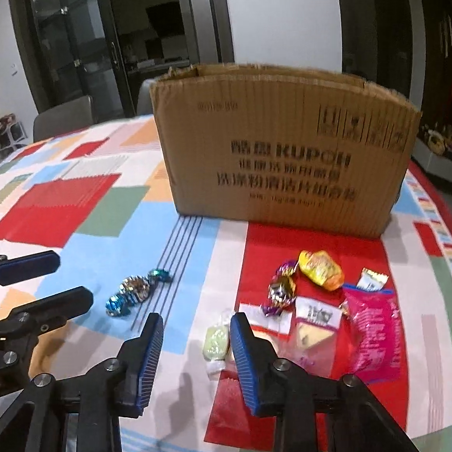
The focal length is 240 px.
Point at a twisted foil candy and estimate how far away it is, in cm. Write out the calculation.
Pixel: (135, 289)
Endpoints: (126, 278), (143, 301)
Span in the image = √((143 - 126)² + (301 - 278)²) = 29 px
Actual span ≈ 2.5 cm
Distance = focal length × actual span / span in the image = 240 × 2.5 / 29 = 20.7 cm
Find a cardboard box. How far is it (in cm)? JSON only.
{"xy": [306, 148], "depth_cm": 16.4}
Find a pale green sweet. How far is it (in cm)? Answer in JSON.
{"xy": [217, 335], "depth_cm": 16.3}
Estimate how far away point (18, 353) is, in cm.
8.1
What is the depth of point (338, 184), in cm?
17.7
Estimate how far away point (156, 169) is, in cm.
36.0
